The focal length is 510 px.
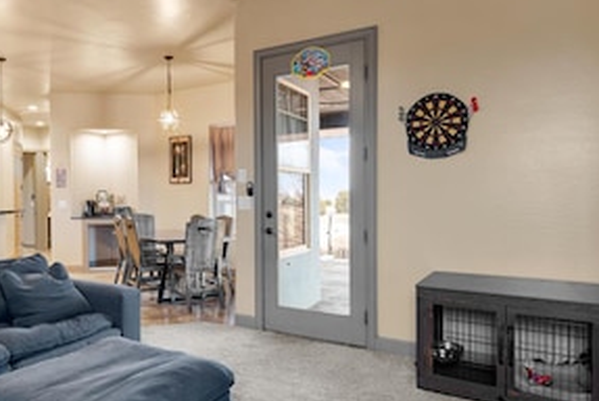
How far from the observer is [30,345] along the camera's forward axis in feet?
8.29

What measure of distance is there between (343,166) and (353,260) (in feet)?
2.43

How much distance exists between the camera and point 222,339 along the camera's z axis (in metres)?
4.11

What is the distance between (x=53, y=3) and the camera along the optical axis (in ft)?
14.3

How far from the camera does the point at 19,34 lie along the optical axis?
200 inches

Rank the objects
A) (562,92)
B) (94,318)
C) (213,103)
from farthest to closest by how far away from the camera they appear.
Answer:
(213,103), (562,92), (94,318)

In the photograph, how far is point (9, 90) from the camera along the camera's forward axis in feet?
24.5

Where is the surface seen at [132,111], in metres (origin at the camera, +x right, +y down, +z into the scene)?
(-2.82, -1.45, 8.08)

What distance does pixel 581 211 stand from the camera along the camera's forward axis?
3488 mm

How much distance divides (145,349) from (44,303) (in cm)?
97

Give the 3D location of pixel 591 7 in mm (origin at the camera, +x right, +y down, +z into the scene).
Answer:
(1661, -1140, 3460)

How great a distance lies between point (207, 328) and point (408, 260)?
1.81 meters

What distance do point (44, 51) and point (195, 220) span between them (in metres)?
2.81

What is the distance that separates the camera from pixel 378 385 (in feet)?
10.8

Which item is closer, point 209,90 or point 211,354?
point 211,354

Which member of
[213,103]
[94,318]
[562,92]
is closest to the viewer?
[94,318]

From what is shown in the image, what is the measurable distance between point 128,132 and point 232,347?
5.35 metres

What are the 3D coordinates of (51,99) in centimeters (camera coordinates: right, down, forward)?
(-398, -160, 754)

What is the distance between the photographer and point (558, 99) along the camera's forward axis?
3536mm

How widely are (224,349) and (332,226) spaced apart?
4.27 ft

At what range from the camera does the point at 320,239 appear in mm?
4369

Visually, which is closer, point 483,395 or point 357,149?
point 483,395
